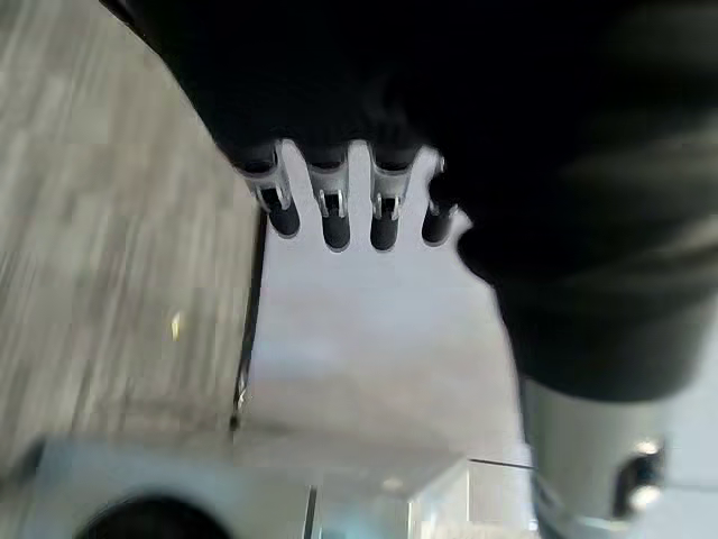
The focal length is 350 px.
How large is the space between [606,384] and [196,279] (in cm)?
110.8

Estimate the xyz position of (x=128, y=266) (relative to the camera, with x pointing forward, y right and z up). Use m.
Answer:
(0.854, -0.580, 0.059)

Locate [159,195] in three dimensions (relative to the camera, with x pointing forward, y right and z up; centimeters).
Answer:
(96.4, -56.9, 26.2)

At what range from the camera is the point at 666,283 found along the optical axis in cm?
5.1

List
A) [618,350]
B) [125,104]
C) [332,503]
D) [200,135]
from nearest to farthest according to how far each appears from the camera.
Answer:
[618,350] → [332,503] → [125,104] → [200,135]

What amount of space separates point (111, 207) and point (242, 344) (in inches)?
20.33

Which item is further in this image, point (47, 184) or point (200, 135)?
point (200, 135)

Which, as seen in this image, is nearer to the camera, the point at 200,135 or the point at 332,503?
the point at 332,503

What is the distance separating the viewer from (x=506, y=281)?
0.060 meters

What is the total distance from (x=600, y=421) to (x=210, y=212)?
121.0cm

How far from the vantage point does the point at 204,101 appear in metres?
0.062

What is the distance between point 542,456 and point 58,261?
3.037ft

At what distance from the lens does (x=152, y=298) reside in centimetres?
89.9

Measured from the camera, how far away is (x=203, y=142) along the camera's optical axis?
3.750ft

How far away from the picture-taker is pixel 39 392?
65.6cm

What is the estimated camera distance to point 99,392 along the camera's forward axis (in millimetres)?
753

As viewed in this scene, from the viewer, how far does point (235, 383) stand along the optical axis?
109.1 cm

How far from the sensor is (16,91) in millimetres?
684

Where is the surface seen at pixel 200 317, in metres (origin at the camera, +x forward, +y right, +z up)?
(1.032, -0.491, -0.078)

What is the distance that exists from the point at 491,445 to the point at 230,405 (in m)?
0.755

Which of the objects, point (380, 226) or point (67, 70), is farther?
point (67, 70)

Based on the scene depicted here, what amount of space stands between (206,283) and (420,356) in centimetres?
67.9

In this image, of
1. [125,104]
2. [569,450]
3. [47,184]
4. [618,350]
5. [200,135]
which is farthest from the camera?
[200,135]
